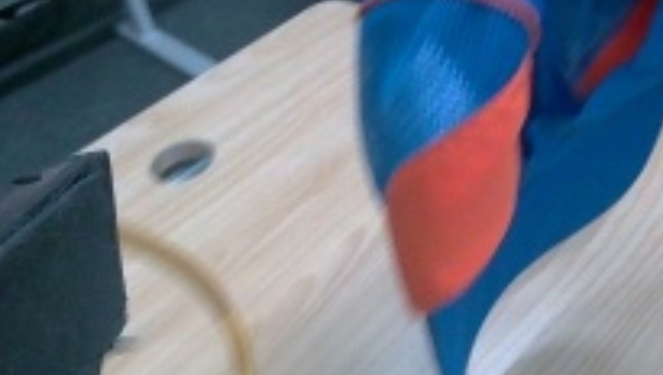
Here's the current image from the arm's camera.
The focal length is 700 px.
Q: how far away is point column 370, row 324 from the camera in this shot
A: It's 40.9 cm away.
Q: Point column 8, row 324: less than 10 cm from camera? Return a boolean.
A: True
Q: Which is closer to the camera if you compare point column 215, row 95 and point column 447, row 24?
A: The nearer one is point column 447, row 24.
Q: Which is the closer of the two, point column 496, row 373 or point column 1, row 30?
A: Point column 496, row 373, by the look of it.
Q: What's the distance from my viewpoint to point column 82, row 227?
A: It's 8.5 cm away.
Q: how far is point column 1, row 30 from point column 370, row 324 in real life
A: Looks like 209.2 cm.
